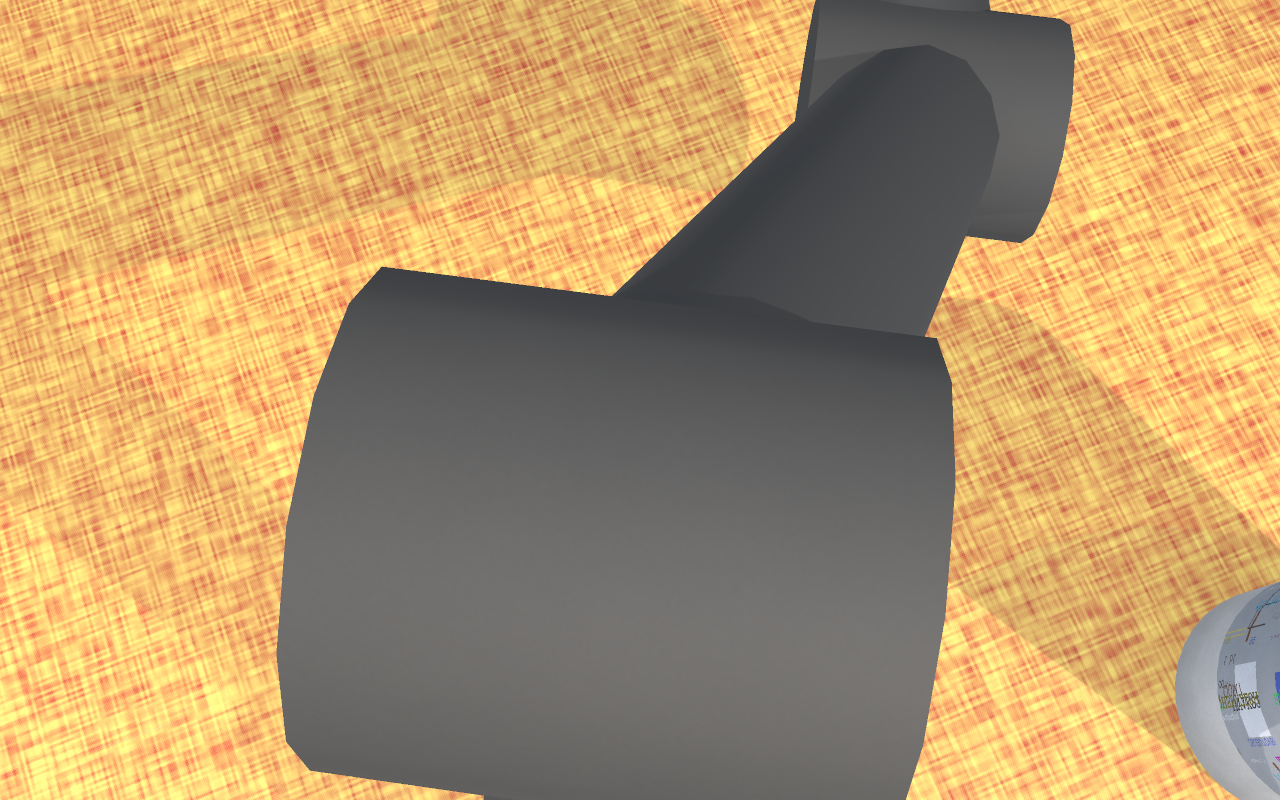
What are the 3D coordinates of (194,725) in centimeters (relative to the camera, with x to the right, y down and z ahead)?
(-17.4, 12.7, 52.3)

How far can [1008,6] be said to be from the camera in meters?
0.611

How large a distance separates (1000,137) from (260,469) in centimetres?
32.6

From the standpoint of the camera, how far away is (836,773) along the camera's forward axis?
0.155 metres

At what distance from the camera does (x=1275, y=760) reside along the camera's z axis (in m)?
0.457

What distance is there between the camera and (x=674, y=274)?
0.210 m

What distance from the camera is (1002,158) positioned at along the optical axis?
15.20 inches

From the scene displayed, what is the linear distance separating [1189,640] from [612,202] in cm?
29.7

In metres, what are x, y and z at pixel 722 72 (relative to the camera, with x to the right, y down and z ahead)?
(0.037, -0.147, 0.602)

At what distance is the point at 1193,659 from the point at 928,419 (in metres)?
0.411

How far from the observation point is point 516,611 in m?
0.150

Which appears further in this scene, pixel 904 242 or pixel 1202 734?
pixel 1202 734

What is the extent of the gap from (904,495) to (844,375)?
0.018 meters

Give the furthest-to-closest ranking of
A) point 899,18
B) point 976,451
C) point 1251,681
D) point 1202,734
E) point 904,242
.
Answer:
point 976,451, point 1202,734, point 1251,681, point 899,18, point 904,242

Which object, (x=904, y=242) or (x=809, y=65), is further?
(x=809, y=65)

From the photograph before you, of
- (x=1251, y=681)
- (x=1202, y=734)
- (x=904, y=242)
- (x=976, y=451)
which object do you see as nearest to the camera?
(x=904, y=242)

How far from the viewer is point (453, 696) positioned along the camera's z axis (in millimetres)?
154

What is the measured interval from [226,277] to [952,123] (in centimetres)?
35.2

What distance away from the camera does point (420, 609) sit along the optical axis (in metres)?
0.151

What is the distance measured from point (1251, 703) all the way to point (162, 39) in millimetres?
524

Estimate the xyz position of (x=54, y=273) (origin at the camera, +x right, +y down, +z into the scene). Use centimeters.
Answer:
(-25.2, -5.4, 57.5)

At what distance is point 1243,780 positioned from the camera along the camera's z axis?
493mm
